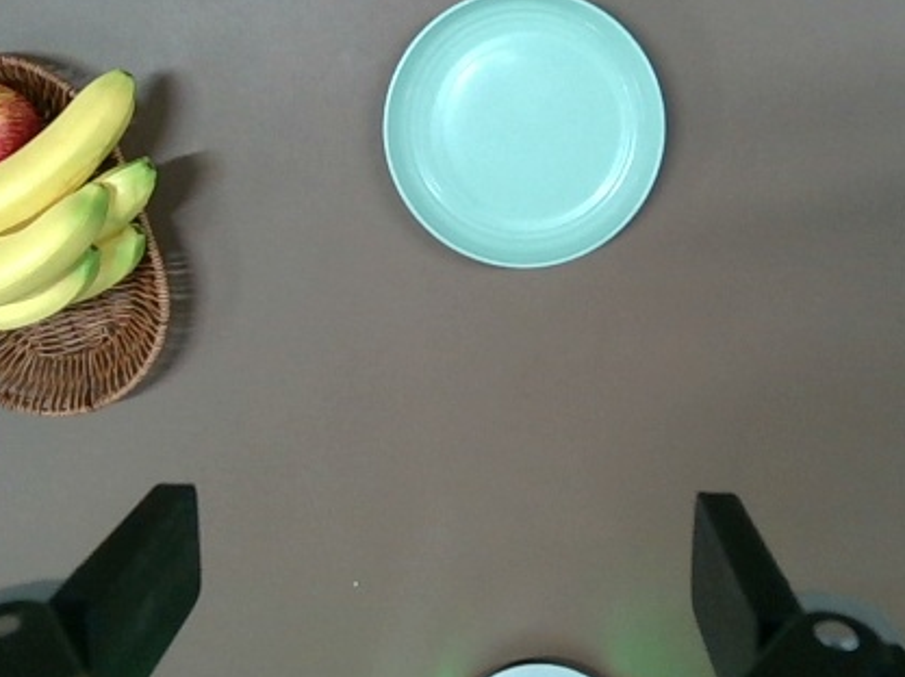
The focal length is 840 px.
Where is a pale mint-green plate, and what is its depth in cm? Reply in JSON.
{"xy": [524, 126], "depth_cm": 61.7}
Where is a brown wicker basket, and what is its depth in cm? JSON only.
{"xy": [74, 363], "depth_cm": 66.3}
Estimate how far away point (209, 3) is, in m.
0.61
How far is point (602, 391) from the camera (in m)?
0.67
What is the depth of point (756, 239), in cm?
63.4
